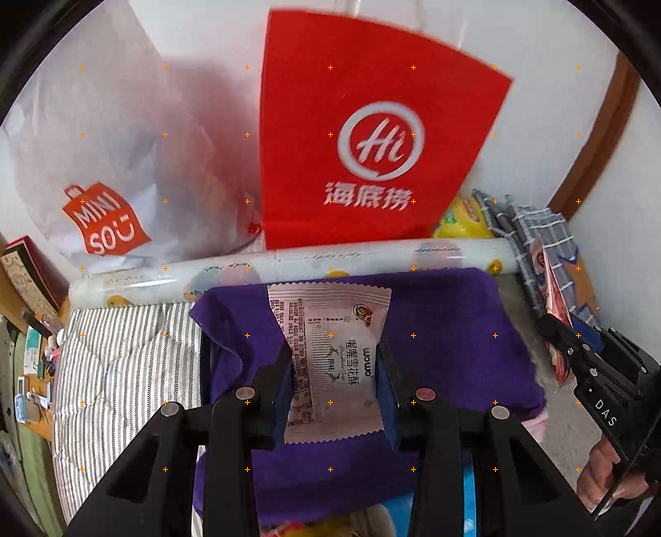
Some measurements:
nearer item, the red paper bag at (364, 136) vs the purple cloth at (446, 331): The red paper bag.
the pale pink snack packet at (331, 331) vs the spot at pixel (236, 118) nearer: The pale pink snack packet at (331, 331).
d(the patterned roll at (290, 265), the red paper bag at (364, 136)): 14.3 centimetres.
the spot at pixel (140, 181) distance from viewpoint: 14.9 centimetres.
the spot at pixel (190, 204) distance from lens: 20.3 centimetres.
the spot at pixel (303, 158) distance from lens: 21.7 centimetres.
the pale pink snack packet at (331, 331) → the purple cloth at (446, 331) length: 20.7 centimetres.
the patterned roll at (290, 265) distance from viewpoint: 24.7 centimetres.
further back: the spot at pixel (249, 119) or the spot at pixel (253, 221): The spot at pixel (253, 221).
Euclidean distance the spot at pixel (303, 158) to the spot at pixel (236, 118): 12.2 centimetres.
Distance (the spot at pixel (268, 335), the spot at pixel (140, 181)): 18.5 centimetres.
